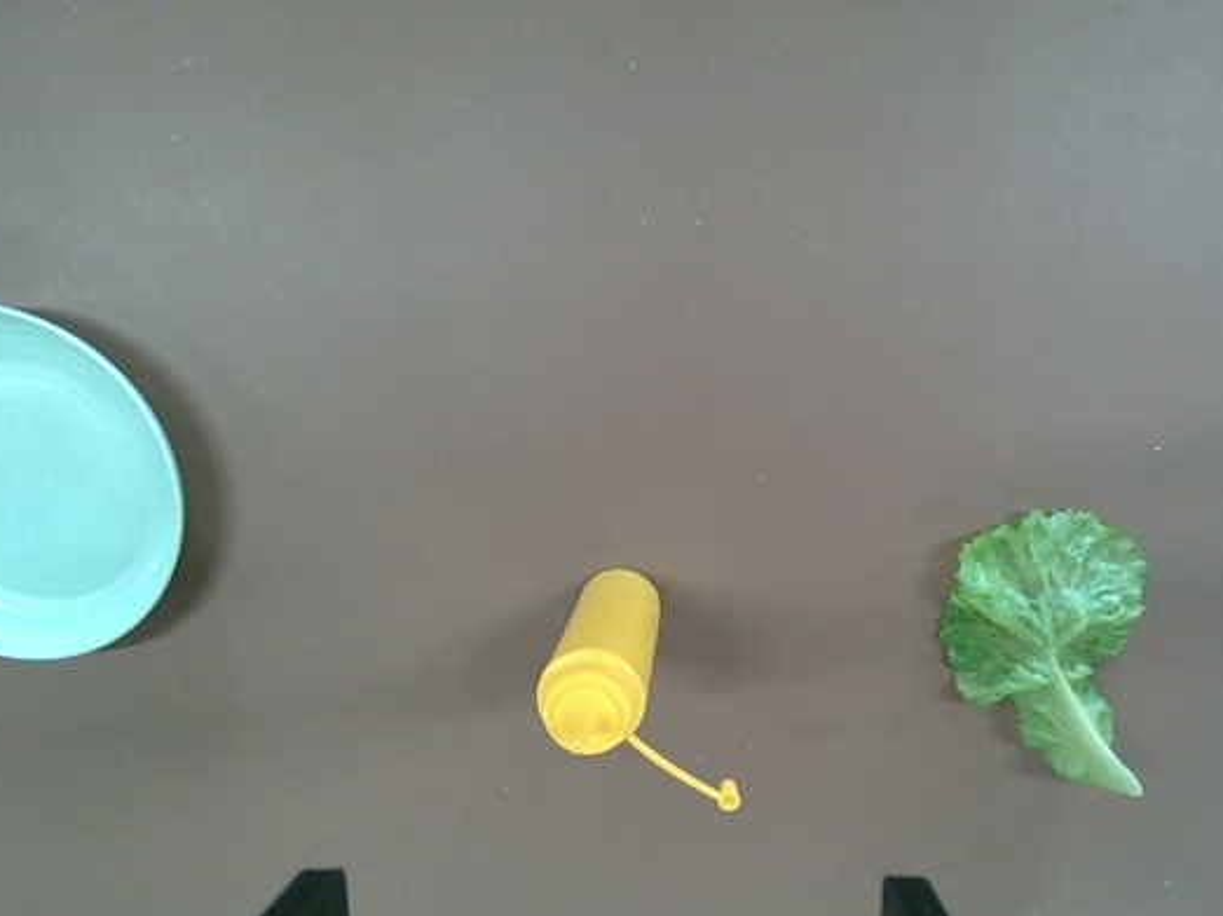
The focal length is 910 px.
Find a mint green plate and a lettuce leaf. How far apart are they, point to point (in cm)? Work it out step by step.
Mint green plate: pixel (55, 490), depth ≈ 51.2 cm
Lettuce leaf: pixel (1043, 603), depth ≈ 50.3 cm
Gap in the image plane ≈ 56.3 cm
Depth gap = 51.2 − 50.3 = 0.9 cm
Straight-line distance = √(gap in the image plane² + depth gap²) = √(56.3² + 0.9²) = 56.3 cm
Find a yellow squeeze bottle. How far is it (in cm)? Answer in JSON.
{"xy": [596, 680], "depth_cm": 38.4}
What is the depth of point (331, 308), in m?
0.48
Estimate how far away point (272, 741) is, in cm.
56.0
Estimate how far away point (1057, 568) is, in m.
0.50
